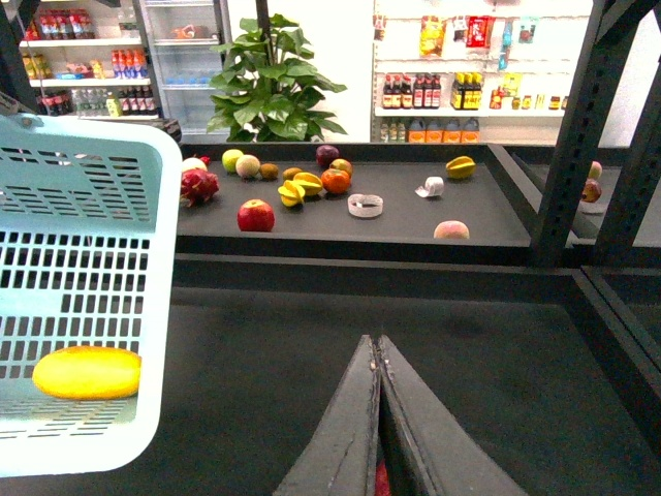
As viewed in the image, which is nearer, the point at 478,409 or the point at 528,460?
the point at 528,460

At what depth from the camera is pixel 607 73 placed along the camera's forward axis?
609 millimetres

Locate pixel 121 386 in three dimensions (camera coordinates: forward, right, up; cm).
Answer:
(42.7, -22.0, -14.0)

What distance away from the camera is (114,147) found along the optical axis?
38.5cm

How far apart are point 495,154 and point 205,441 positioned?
1.21 m

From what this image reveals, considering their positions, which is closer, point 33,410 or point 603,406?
point 33,410

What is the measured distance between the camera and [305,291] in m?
0.83

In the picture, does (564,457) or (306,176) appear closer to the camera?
(564,457)

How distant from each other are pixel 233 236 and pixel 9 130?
562 mm

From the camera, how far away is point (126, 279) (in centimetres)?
53.8

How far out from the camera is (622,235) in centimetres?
76.8

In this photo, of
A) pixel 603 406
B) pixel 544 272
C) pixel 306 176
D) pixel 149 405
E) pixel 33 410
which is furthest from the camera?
pixel 306 176

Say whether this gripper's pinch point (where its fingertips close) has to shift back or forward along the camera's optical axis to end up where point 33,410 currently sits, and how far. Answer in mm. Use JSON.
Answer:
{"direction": "forward", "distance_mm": 307}

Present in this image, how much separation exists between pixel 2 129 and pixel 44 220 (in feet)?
0.61

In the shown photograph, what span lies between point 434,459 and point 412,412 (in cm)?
1.0

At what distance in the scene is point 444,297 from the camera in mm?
796

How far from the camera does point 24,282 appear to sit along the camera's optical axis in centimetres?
50.2

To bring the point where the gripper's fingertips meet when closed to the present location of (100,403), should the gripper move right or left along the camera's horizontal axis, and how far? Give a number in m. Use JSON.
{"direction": "left", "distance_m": 0.254}

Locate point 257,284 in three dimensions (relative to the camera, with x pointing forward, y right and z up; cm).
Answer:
(83.7, -14.9, -6.4)

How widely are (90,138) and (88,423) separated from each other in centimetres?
25.7

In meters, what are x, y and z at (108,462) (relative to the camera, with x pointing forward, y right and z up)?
(0.300, -0.164, -0.154)

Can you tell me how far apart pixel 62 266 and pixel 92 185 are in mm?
159

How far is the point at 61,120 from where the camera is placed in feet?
1.21

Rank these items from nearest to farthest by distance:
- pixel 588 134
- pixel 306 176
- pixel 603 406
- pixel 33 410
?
pixel 33 410 → pixel 603 406 → pixel 588 134 → pixel 306 176

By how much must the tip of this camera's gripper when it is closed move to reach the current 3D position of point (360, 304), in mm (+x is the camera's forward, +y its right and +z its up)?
(696, 49, -76)

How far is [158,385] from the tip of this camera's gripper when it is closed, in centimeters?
29.0

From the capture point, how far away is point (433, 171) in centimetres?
138.7
